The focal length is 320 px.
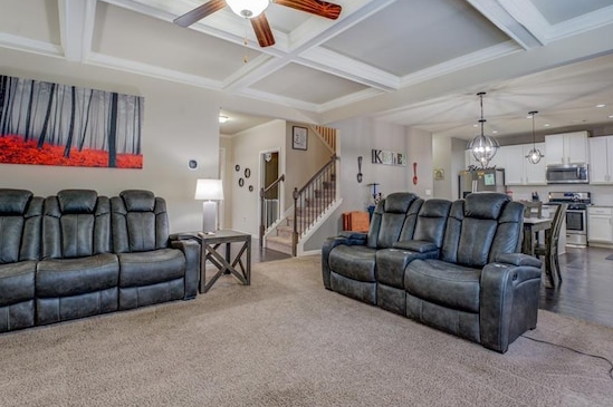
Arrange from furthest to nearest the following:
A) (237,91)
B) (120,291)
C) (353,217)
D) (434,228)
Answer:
(353,217)
(237,91)
(434,228)
(120,291)

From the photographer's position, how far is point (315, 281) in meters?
4.29

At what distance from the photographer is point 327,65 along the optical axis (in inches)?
157

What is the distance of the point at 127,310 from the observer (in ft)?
9.89

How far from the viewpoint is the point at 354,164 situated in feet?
23.0

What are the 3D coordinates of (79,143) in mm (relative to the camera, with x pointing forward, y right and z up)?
(3650, -2703, 718)

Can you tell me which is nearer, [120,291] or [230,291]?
[120,291]

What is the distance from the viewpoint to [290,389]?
1.88 m

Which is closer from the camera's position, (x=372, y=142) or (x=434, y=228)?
(x=434, y=228)

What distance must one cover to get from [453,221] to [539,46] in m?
2.04

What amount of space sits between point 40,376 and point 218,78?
4069 millimetres

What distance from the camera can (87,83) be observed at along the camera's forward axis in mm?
3772

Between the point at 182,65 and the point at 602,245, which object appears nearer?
the point at 182,65

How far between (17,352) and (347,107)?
17.4 feet

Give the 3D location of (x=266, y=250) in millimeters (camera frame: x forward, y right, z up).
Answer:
(6628, -855, -974)

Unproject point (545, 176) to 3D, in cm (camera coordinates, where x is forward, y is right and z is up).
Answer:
(861, 605, 68)

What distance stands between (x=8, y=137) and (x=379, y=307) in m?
4.32

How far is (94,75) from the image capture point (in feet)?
12.5

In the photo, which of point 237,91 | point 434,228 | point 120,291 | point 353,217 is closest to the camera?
point 120,291

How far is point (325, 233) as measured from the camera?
6485 millimetres

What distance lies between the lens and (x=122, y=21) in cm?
308

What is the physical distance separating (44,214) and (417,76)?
16.0 ft

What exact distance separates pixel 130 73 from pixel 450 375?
4712mm
